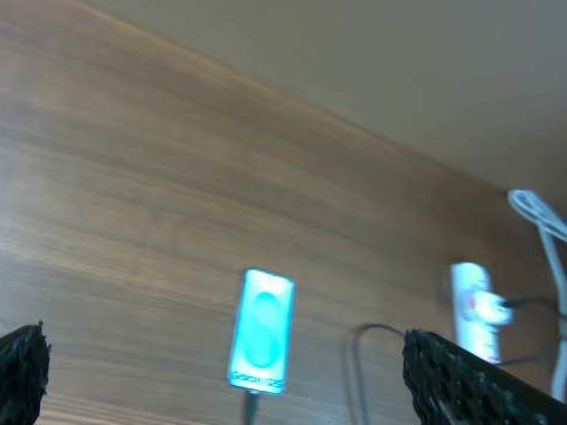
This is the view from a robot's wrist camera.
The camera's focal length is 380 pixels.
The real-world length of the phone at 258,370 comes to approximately fifteen centimetres.
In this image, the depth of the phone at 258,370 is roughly forty-six centimetres.
